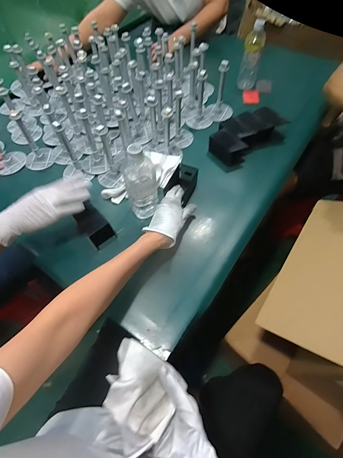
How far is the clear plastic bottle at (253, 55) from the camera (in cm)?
82.6
